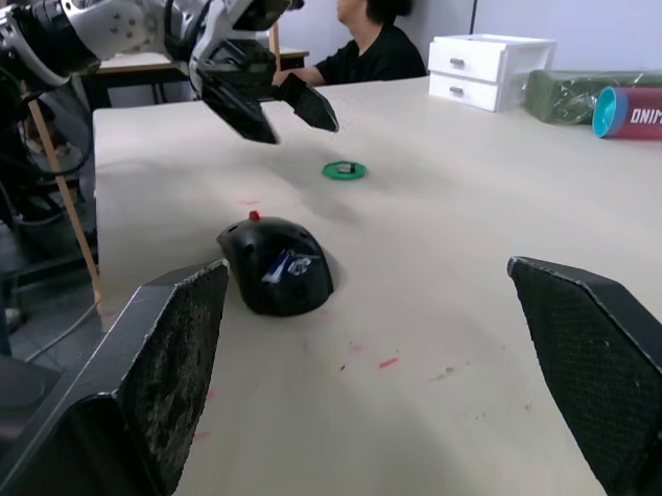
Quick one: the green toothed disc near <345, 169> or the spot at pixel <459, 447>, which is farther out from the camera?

the green toothed disc near <345, 169>

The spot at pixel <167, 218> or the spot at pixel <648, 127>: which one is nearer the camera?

the spot at pixel <167, 218>

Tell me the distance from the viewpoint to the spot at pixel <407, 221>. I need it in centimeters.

35.2 cm

